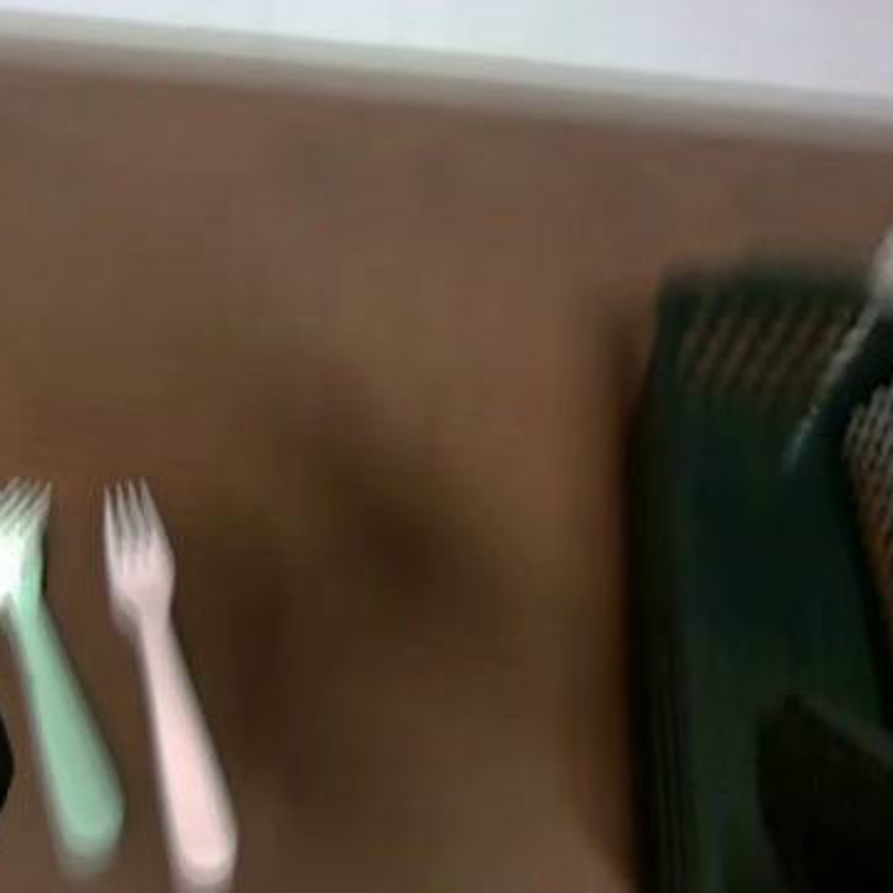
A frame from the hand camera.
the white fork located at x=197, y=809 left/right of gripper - left
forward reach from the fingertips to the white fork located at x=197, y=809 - 141 millimeters
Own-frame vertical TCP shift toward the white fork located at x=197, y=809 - down
